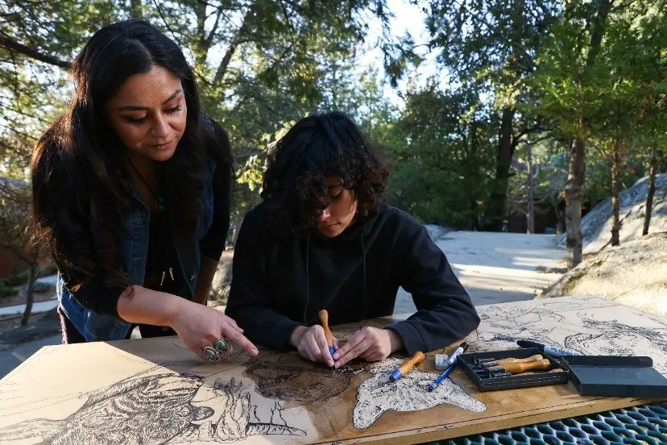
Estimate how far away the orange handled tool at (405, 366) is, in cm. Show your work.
Opposite edges: (390, 381), (423, 353)
Actual size parallel to the image plane: about 11.3 cm
Apparent size = sqrt((423 - 390)^2 + (381 - 353)^2) = 43 px
Focal length: about 510 px
Depth = focal length * actual size / apparent size = 510 * 11.3 / 43 = 134.0 cm
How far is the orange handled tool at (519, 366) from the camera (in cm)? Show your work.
Opposite edges: (488, 368), (549, 360)
Actual size parallel to the image plane: about 15.4 cm
Apparent size = sqrt((549 - 488)^2 + (368 - 360)^2) = 62 px
Depth = focal length * actual size / apparent size = 510 * 15.4 / 62 = 126.7 cm
